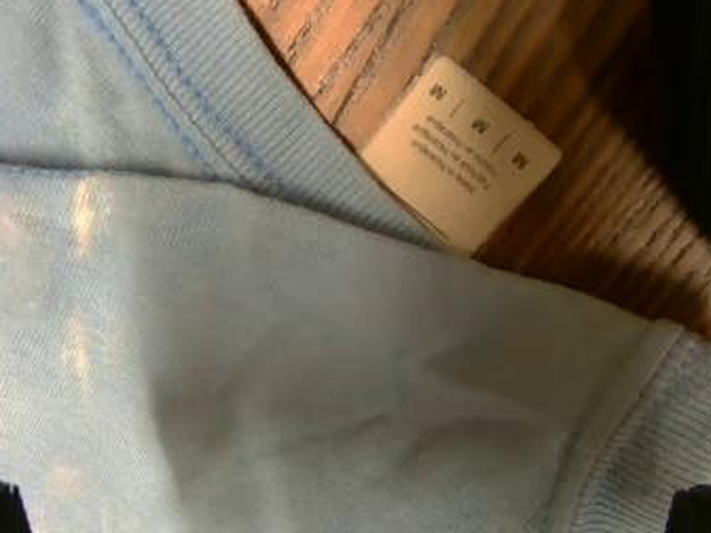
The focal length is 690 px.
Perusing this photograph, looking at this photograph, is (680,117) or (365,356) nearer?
(680,117)

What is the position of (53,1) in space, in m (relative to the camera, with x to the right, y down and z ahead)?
(-0.051, -0.045, 0.116)

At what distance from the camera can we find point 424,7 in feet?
0.36

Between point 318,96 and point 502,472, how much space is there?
77 millimetres

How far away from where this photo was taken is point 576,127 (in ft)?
0.36

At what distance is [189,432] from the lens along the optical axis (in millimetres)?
138

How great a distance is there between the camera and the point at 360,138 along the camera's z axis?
0.381 feet

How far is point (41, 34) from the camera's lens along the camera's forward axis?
118 millimetres

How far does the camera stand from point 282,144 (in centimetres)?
11.8

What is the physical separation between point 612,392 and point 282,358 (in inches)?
2.31

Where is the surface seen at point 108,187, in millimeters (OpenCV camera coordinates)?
(-45, -14, 125)

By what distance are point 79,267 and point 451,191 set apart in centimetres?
7.2

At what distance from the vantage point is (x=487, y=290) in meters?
0.12

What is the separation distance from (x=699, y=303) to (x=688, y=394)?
1.5cm

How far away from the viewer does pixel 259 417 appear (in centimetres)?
13.5

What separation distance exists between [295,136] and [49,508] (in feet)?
0.33

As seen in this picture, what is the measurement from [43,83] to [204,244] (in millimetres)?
40

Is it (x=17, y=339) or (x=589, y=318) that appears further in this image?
(x=17, y=339)

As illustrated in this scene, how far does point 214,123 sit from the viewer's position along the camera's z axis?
0.12 m

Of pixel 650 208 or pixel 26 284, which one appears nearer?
pixel 650 208

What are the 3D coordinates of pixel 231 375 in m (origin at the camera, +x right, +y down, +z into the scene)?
(-0.024, 0.021, 0.132)
